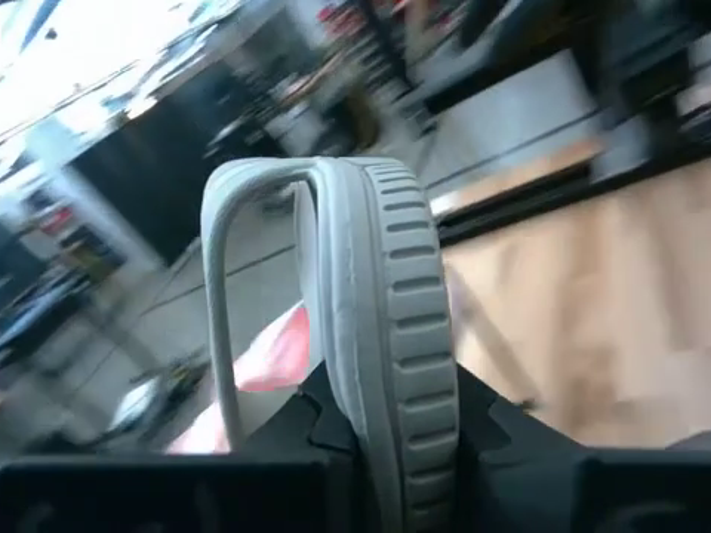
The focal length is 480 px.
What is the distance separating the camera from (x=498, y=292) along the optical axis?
2.351 ft

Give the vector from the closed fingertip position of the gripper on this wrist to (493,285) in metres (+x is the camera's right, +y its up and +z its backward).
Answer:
(0.204, -0.008, -0.631)

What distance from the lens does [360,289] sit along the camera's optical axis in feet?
0.222

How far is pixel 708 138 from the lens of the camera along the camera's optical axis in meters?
0.678

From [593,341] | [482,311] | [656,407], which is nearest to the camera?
[656,407]

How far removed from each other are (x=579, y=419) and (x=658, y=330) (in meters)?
0.133

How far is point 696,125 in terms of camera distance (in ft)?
2.376

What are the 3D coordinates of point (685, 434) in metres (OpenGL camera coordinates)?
(0.278, -0.142, -0.411)

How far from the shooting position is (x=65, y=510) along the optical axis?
35 mm

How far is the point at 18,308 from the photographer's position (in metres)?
2.615

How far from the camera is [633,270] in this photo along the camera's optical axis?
1.970ft

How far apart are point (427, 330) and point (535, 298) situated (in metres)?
0.639

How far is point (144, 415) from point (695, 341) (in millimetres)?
3274

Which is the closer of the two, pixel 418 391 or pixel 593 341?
pixel 418 391

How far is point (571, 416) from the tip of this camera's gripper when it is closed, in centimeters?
44.7

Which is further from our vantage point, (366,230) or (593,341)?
(593,341)

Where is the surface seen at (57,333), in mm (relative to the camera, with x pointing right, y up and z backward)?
(-1732, -391, -2693)

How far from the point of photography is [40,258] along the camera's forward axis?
267.3cm

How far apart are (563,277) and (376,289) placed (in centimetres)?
65.6

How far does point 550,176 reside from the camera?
0.854 m

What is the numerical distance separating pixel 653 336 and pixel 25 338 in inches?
118.32

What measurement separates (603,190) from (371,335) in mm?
803

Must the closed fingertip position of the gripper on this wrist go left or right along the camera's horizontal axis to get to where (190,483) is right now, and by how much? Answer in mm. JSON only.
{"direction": "left", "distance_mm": 18}

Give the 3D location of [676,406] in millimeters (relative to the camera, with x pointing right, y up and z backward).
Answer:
(286, -125, -434)

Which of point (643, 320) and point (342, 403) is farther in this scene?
point (643, 320)

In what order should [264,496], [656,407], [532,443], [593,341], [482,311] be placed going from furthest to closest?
[482,311]
[593,341]
[656,407]
[532,443]
[264,496]

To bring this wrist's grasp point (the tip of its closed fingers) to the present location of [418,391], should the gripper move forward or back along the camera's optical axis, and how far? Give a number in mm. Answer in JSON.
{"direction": "back", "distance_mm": 46}
